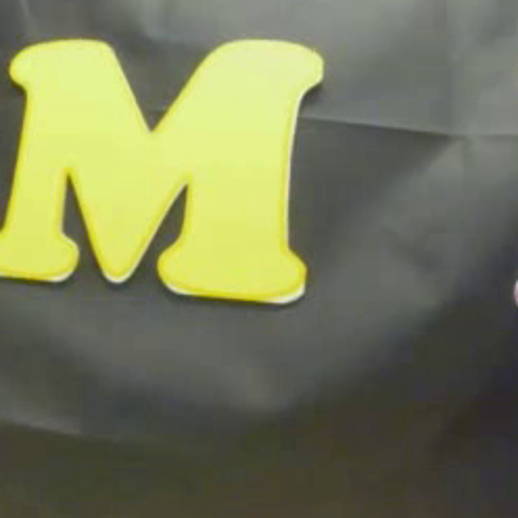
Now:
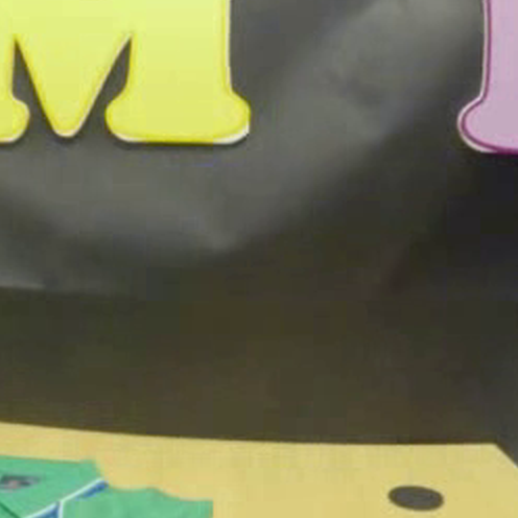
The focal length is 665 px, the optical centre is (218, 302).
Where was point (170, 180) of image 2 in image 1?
[220, 336]
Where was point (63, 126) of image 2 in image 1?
[114, 270]
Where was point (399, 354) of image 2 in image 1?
[437, 510]
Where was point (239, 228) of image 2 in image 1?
[288, 390]
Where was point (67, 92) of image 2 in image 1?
[120, 235]
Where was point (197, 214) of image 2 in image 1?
[246, 373]
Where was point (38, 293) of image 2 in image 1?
[80, 436]
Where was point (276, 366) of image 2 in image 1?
out of view
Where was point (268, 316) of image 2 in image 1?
[310, 472]
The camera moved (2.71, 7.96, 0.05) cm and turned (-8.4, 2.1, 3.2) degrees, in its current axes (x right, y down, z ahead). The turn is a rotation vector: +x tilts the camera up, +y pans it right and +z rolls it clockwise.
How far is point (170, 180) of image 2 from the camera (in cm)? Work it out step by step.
In image 1: (220, 336)
Lens distortion: too large to triangulate
Depth by eye ~ 66.5 cm
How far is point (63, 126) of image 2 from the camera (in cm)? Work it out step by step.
In image 1: (114, 270)
Lens distortion: too large to triangulate
Depth by eye ~ 66.8 cm
